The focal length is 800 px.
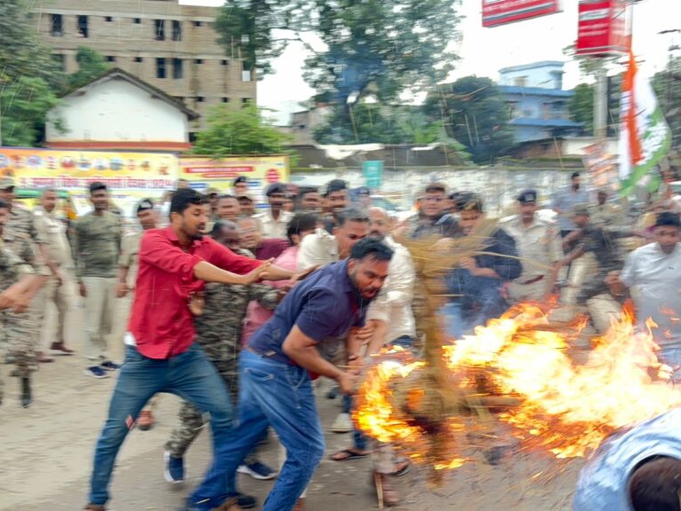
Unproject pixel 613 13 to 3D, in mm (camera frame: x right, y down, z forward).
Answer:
(3261, -2895, 9775)

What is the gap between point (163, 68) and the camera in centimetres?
4158

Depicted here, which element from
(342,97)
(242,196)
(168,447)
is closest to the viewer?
(168,447)

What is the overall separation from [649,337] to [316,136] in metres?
22.8

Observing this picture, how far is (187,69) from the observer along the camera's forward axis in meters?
41.2

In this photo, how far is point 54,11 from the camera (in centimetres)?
3739

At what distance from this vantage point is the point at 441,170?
1334 centimetres

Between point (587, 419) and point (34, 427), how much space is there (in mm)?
4523

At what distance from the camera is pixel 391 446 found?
430 centimetres

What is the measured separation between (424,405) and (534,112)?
2500 centimetres

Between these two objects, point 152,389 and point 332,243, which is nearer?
point 152,389

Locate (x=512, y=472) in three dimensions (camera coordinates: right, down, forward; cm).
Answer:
(71, 89, 335)

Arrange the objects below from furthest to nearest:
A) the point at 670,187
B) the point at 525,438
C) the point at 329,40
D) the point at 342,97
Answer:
the point at 342,97
the point at 329,40
the point at 670,187
the point at 525,438

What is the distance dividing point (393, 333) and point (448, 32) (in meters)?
7.87

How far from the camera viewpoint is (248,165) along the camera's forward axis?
744 inches

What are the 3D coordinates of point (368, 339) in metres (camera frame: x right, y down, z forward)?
(0.15, 0.44, 4.26)

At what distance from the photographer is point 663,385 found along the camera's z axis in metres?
3.22

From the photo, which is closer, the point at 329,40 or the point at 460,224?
the point at 460,224

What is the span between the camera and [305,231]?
5581 mm

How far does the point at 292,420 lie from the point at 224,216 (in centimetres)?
277

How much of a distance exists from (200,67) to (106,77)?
1245 centimetres

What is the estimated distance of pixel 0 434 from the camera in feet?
19.4

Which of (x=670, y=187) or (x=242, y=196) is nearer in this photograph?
(x=242, y=196)
